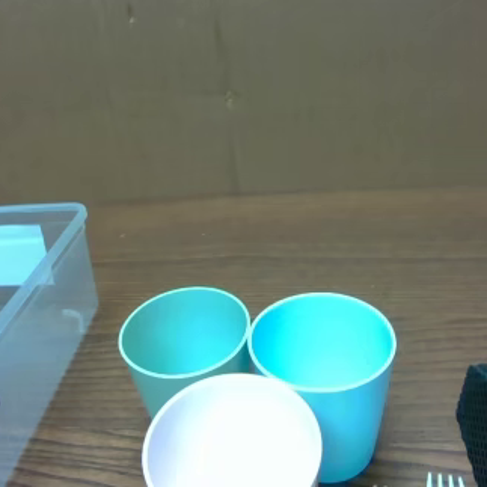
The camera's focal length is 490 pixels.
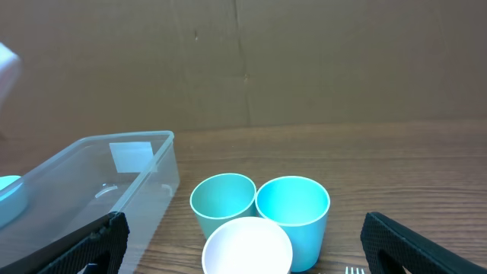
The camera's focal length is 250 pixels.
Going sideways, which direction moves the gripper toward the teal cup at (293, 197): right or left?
Right

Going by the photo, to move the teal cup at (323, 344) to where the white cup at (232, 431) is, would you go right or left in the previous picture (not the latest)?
Left

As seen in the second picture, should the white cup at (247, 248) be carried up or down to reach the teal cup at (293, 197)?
Up

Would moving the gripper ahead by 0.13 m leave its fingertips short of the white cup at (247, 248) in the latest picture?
No

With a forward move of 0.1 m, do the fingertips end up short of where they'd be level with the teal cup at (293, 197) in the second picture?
Yes

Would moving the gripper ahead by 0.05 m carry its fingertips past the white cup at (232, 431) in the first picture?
No

